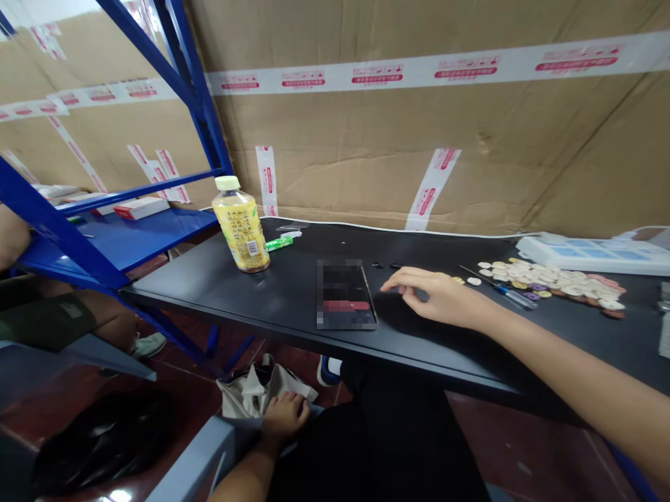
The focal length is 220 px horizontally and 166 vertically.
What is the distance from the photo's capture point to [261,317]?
30.5 cm

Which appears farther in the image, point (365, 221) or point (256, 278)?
point (365, 221)

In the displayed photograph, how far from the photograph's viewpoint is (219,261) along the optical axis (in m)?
0.439

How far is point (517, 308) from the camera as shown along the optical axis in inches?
14.16

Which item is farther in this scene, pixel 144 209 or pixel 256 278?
pixel 144 209

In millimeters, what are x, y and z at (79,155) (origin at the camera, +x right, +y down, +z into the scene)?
(-860, -429, 639)

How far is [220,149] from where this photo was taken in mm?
487

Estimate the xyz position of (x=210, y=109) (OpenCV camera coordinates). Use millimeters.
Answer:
(-262, -392, 430)

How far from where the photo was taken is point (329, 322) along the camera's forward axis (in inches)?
11.84

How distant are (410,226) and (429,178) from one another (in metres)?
0.143

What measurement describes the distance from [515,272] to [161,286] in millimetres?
608

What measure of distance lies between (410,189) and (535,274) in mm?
301

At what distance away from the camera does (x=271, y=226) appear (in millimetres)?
639

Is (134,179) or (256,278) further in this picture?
(134,179)

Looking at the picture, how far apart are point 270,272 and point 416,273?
0.813 feet

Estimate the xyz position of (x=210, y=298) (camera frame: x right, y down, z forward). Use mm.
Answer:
(-205, 103, 339)

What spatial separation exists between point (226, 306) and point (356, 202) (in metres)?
0.419

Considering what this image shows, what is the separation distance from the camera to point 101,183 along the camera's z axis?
0.694 meters

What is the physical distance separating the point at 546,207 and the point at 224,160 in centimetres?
70.1

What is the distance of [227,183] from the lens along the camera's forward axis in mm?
283

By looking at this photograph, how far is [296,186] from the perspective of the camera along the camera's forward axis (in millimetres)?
556
